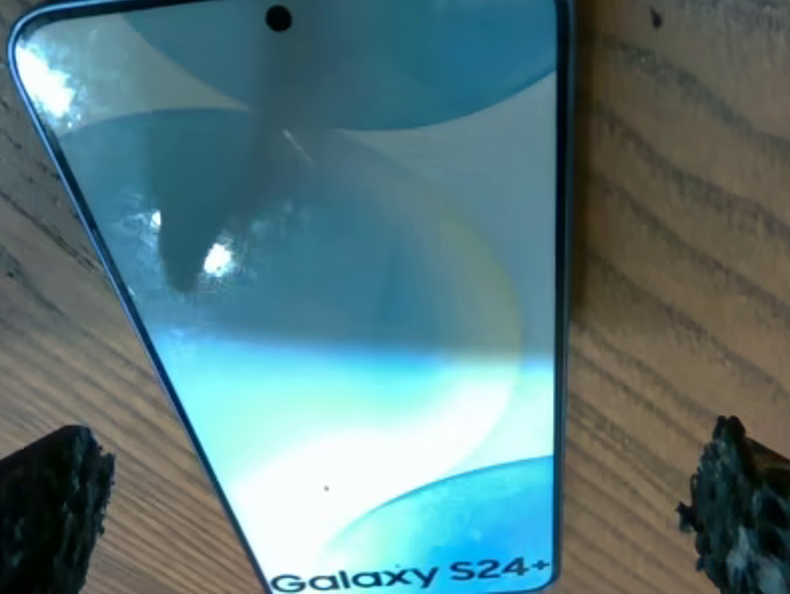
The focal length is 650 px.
How far apart are the jaw tips and the phone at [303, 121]?
roughly 5.2cm

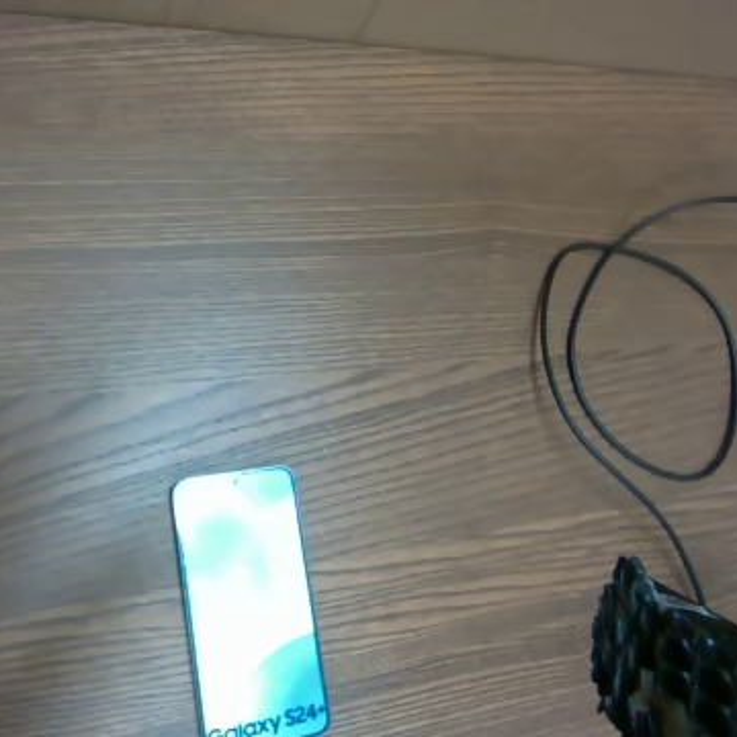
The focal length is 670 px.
How far apart are the jaw tips and the phone?
roughly 32.2cm

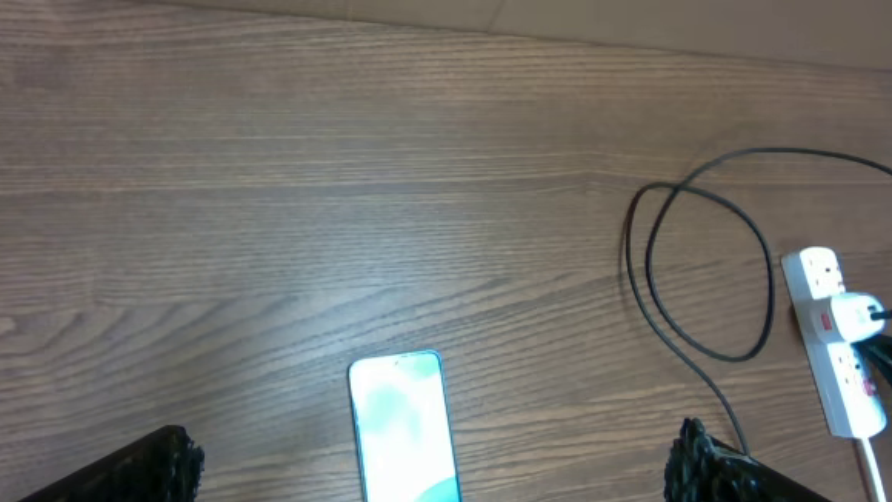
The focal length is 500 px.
How far apart are the jaw tips and the phone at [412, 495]?
roughly 32.3cm

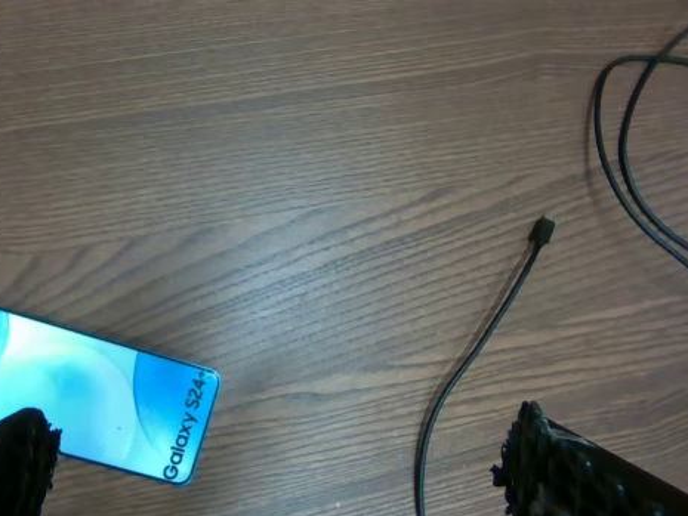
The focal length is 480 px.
How far apart are the jaw tips and the phone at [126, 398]?
roughly 23.8cm

